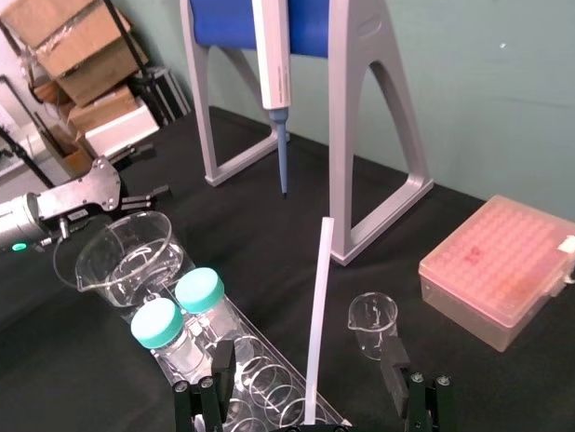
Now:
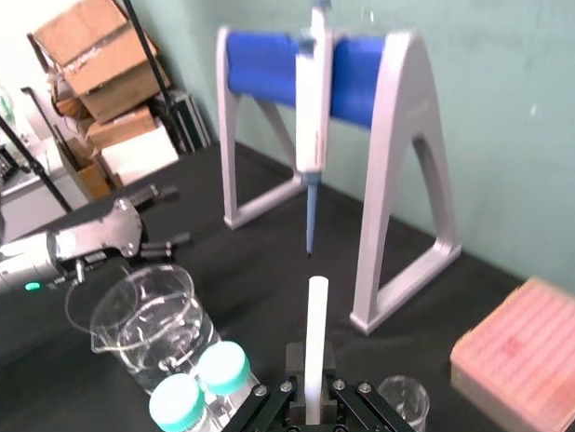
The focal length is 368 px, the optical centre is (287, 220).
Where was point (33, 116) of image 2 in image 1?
[11, 105]
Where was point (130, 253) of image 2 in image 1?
[111, 207]
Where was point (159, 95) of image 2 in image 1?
[138, 73]
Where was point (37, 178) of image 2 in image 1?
[21, 162]
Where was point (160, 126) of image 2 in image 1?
[142, 105]
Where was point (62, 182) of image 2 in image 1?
[47, 165]
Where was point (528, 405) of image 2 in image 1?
[487, 302]
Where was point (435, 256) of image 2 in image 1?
[408, 190]
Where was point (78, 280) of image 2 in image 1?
[63, 237]
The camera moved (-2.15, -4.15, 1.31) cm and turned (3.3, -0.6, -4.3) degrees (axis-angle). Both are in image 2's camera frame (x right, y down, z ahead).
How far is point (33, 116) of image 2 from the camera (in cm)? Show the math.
Match in image 1: (11, 105)
Lens distortion: small
Corrected for the turn = (11, 105) rotated by (-3.3, 0.6, 4.3) degrees = (30, 109)
Disparity in y = 109 − 116 = -7 px, too small to triangulate
Depth by eye ≈ 219.2 cm
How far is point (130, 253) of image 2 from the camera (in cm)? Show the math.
Match in image 1: (111, 207)
Lens distortion: small
Corrected for the turn = (111, 207) rotated by (-3.3, 0.6, 4.3) degrees = (117, 215)
Disparity in y = 215 − 253 = -38 px
Pixels from centre = 215 − 220 = -5 px
Depth = (focal length × move down − pixels from centre × move ahead) / disparity = (368 × (-4.15) − (-5) × 1.31) / (-38) = (-1527.2 − (-6.55)) / (-38) = -1520.65 / (-38) = 40.0 cm
